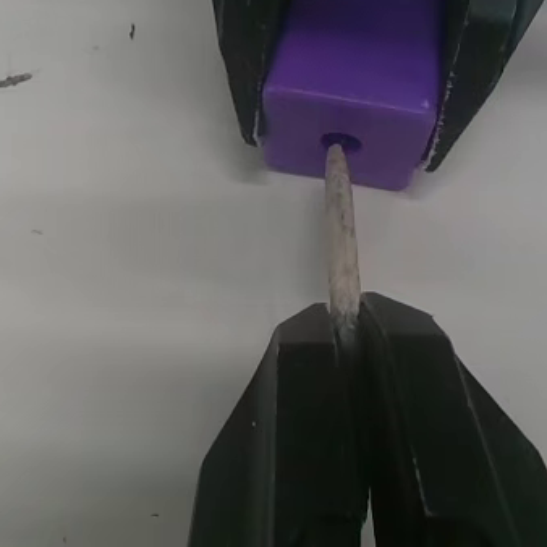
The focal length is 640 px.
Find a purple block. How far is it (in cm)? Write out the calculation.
Location: (356, 68)
Edges: (273, 62), (438, 89)
Span in pixels = sqrt((438 - 273)**2 + (89 - 62)**2) = 167 px
Physical span ~ 2.8 cm
Depth = focal length * physical span / span in pixels = 640 * 2.8 / 167 = 10.7 cm
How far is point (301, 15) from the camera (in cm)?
11.0
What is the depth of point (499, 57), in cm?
10.0
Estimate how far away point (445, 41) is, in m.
0.11
